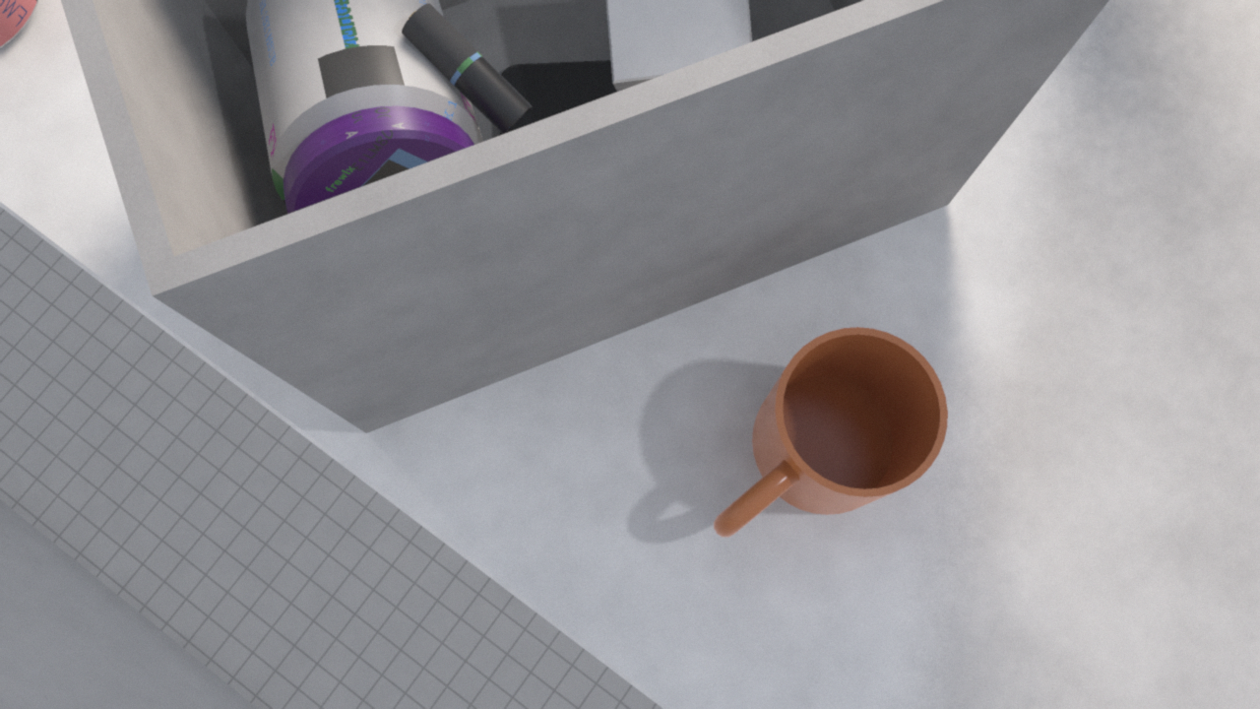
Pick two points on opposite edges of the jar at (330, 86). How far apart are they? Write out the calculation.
Actual span: about 6.1 cm
Edges: (260, 109), (425, 57)
Span in the image = sqrt((425 - 260)^2 + (109 - 57)^2) = 173 px
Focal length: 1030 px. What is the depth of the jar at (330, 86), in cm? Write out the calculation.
Distance from the camera = focal length * actual span / span in the image = 1030 * 6.1 / 173 = 36.3 cm
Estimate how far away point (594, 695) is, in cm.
118.1
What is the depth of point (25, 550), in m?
1.13
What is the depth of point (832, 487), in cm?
39.4
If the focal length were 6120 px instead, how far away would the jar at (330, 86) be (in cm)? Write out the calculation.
Distance from the camera = focal length * actual span / span in the image = 6120 * 6.1 / 173 = 215.8 cm
